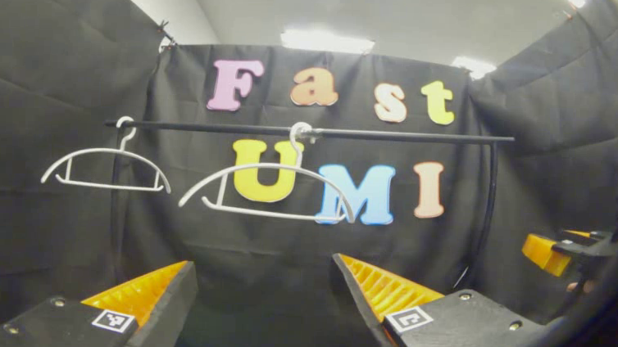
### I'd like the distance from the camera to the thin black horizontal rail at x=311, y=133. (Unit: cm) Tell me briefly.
Roughly 52.1 cm from the viewpoint.

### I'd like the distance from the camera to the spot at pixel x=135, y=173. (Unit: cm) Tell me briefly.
I'd estimate 103.1 cm.

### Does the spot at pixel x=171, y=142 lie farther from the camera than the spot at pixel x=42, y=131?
Yes.

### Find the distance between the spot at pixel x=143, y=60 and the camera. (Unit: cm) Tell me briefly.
It's about 108.0 cm away.

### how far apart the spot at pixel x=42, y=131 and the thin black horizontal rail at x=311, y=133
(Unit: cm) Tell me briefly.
Roughly 91.2 cm in a straight line.

